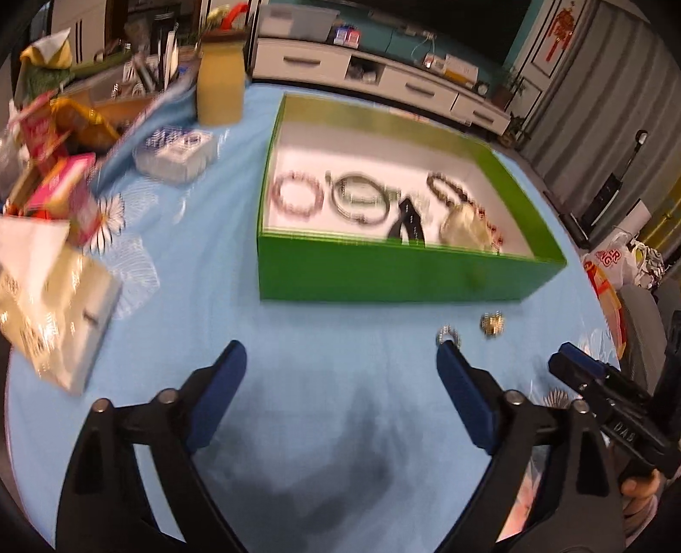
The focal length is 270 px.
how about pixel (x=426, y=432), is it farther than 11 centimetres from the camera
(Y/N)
Y
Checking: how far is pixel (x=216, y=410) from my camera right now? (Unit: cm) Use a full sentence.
The distance from the camera to pixel (x=216, y=410) comes out to 7.7 centimetres.
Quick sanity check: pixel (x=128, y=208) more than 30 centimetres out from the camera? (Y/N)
N
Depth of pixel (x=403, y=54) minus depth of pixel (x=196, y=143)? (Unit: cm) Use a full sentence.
Measured from the camera, pixel (x=403, y=54) sits behind pixel (x=196, y=143) by 122.0 centimetres.
